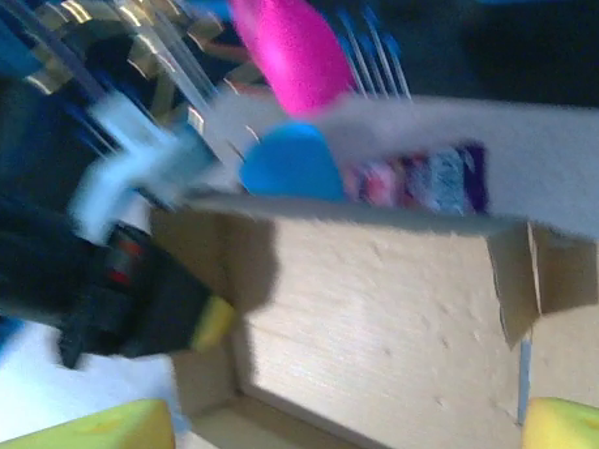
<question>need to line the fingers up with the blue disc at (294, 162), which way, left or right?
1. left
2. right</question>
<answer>1.</answer>
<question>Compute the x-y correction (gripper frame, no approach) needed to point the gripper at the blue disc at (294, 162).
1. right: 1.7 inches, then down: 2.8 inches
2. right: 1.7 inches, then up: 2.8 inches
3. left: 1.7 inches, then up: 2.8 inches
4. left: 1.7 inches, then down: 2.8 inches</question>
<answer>4.</answer>
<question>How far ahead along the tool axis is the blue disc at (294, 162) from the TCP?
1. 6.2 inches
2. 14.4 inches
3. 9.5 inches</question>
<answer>2.</answer>
